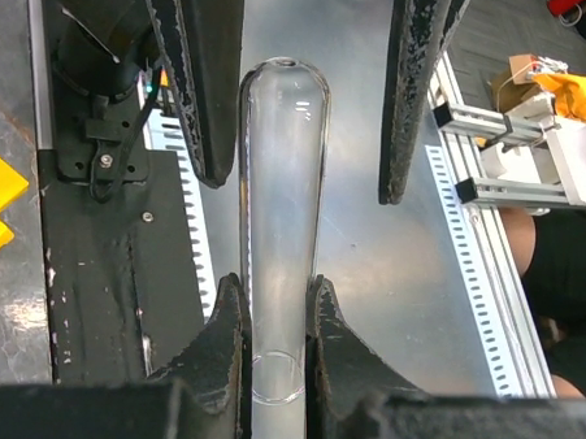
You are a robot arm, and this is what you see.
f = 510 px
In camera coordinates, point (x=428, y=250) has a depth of 0.601 m.
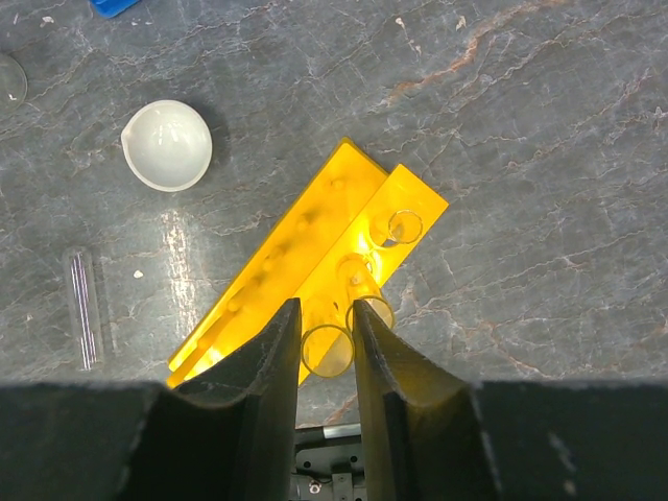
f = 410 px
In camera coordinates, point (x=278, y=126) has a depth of 0.320 m.
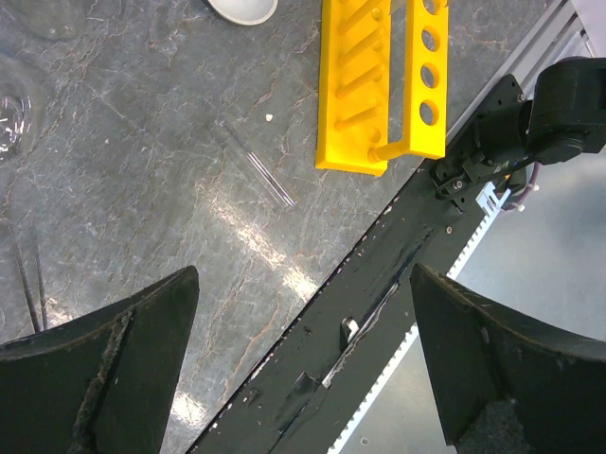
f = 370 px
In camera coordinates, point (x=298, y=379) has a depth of 0.348 m.
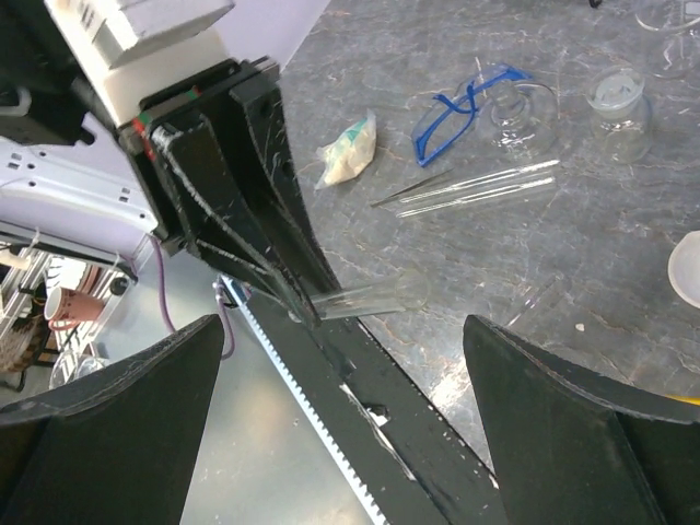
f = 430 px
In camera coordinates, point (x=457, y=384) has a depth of 0.424 m.
